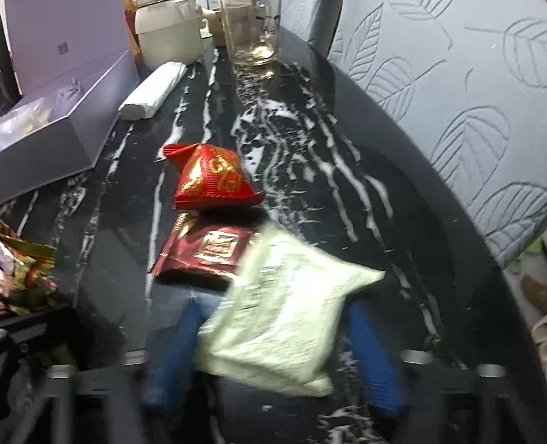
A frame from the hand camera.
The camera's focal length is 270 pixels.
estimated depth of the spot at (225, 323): 12cm.
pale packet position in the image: (277, 312)
